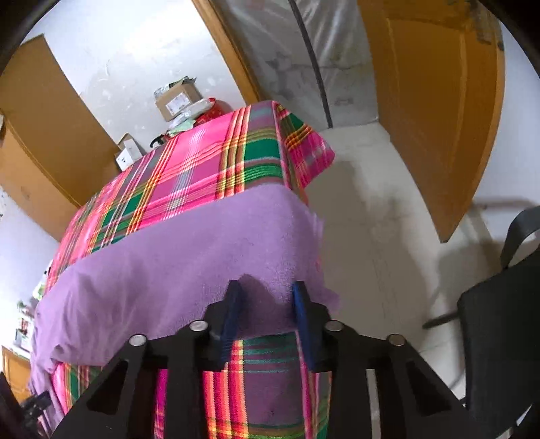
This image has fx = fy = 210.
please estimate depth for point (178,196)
0.210 meters

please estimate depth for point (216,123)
0.292 meters

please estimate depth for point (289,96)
1.164 meters

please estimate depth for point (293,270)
0.120 meters

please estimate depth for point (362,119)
1.259 meters

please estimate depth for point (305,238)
0.138 meters

